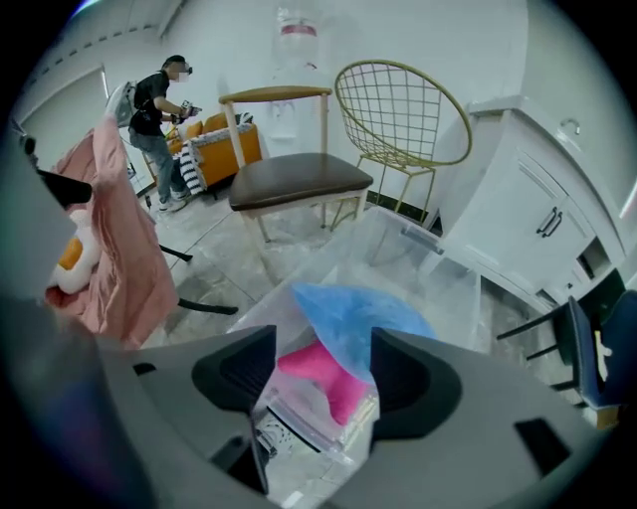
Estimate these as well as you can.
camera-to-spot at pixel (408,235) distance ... 49.3 cm
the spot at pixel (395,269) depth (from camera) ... 61.3 cm
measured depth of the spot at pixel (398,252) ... 55.6 cm
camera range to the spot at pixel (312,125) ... 71.9 cm
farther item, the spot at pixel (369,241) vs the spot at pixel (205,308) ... the spot at pixel (369,241)
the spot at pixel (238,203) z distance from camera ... 29.8 cm
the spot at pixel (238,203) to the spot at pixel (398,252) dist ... 56.3 cm
